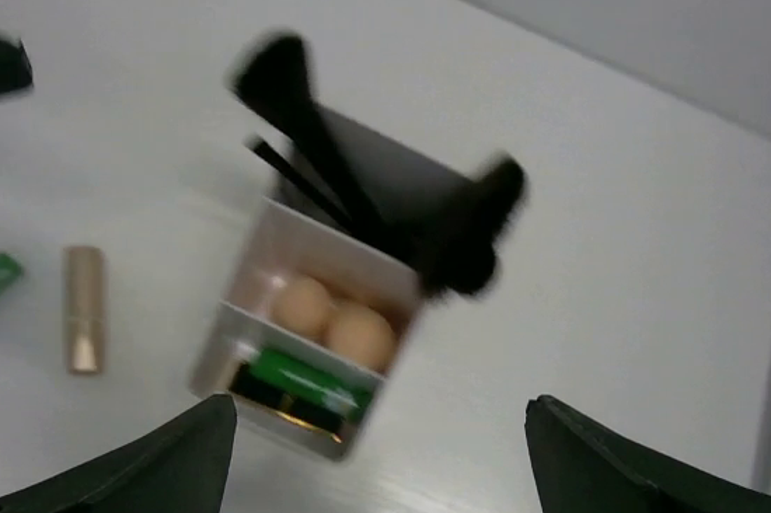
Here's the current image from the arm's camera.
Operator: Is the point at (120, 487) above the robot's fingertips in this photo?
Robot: no
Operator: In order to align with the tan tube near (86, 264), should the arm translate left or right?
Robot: left
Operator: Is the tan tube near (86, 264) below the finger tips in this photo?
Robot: no
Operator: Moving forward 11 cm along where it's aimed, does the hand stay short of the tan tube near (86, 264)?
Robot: yes
